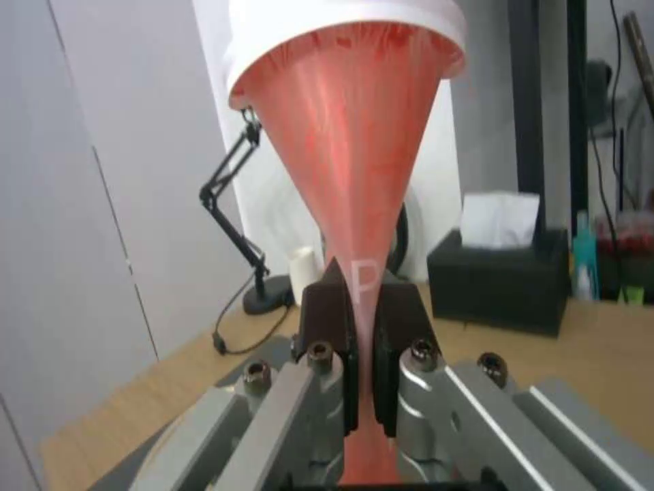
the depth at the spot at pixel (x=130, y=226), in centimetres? 111.8 cm
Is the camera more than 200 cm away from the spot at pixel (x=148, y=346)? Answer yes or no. no
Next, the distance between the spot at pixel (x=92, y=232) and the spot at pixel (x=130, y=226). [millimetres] 109 mm
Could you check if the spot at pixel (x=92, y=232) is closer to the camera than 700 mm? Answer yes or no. no
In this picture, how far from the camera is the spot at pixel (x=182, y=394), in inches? 24.9 in
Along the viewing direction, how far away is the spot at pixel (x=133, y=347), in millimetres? 1153 mm
